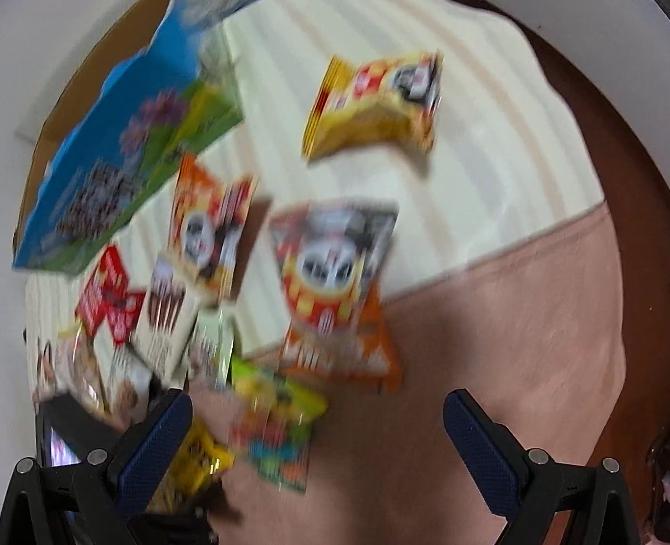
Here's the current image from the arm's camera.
Prompt: I need to know which is nearer the camera, the surface at (427, 498) or the candy bag at (281, 437).
Response: The surface at (427, 498).

Prompt: How far back from the lens is the surface at (338, 152)? No need to be exact.
Response: Approximately 186 mm.

Prompt: Nearer to camera: the surface at (463, 247), or the surface at (174, 283)?
Response: The surface at (463, 247).

Prompt: What is the depth value of the surface at (335, 79)? No need to be exact.
Response: Approximately 179 mm.

